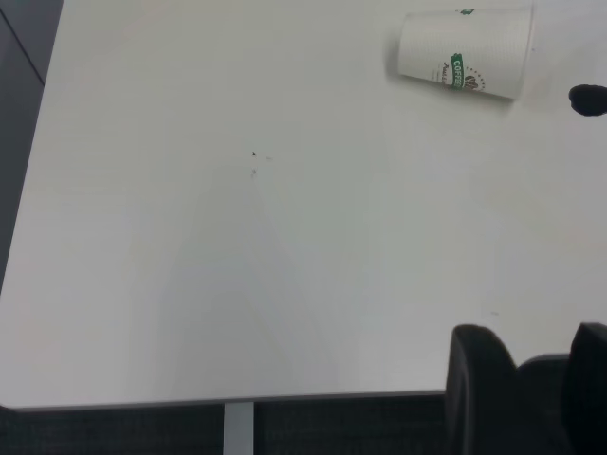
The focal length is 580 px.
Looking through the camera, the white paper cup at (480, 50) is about 54.0 cm away.
